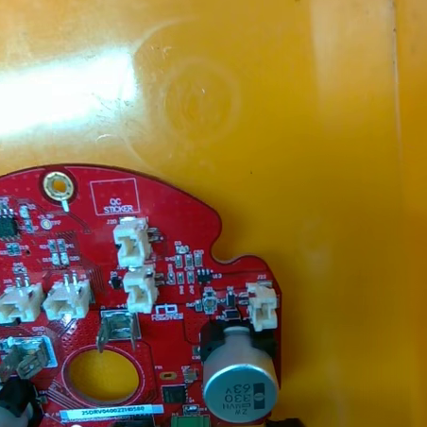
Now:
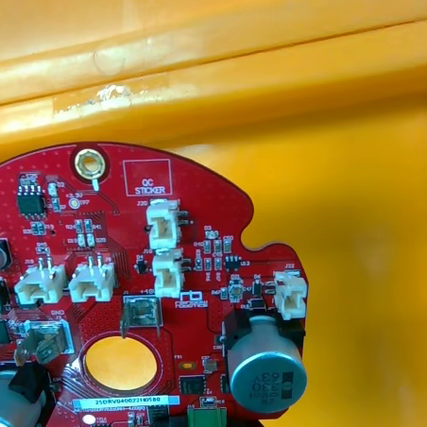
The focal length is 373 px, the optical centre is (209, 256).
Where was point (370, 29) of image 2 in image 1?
out of view
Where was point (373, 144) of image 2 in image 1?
out of view
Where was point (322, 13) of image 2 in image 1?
out of view
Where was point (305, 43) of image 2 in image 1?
out of view
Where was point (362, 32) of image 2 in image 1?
out of view
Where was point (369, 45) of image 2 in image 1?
out of view
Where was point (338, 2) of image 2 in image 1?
out of view
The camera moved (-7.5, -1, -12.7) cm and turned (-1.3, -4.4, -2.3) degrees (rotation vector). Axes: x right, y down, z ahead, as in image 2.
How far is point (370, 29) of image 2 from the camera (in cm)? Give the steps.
Match in image 1: out of view, so can't triangulate
Depth ≈ 13.2 cm
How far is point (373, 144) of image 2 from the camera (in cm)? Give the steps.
Match in image 1: out of view, so can't triangulate
Depth ≈ 20.1 cm
